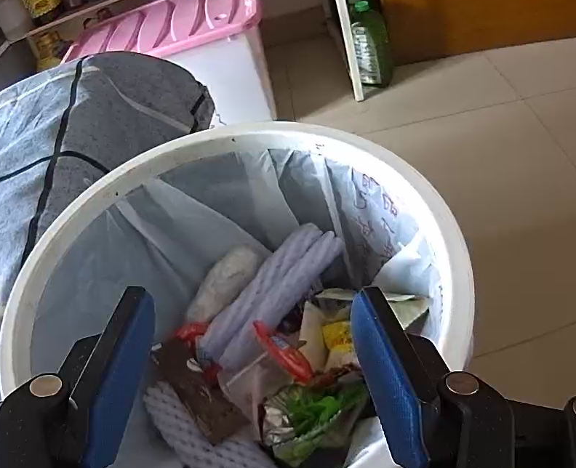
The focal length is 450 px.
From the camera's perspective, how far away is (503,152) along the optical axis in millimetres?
912

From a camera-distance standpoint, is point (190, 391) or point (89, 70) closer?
point (190, 391)

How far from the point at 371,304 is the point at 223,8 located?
1014mm

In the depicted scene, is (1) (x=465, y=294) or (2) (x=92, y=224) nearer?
(1) (x=465, y=294)

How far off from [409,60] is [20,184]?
1133mm

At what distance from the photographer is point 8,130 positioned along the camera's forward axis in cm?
39.2

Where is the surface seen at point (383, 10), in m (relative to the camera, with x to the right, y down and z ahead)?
(0.268, -0.590, 1.076)

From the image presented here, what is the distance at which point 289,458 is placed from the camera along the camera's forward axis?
0.714ft

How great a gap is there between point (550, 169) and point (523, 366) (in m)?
0.46

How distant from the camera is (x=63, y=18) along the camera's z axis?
1.10 metres

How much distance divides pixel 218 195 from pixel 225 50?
0.72m

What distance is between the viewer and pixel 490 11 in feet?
3.48

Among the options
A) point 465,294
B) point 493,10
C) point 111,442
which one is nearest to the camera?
point 111,442

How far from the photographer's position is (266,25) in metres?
1.33

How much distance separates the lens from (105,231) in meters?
0.28

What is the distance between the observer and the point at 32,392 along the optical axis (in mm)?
71

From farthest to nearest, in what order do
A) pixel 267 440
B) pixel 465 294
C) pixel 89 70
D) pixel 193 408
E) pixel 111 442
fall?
pixel 89 70 → pixel 193 408 → pixel 267 440 → pixel 465 294 → pixel 111 442

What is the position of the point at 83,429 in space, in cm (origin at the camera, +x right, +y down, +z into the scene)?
(-3.5, 3.6, 6.9)

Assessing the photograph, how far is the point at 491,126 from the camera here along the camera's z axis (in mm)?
968

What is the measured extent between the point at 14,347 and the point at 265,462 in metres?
0.15

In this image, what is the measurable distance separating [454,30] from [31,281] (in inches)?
48.32

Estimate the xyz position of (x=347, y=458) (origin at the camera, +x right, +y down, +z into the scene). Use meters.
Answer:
(0.036, 0.130, 0.235)

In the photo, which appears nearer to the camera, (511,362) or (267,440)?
(267,440)
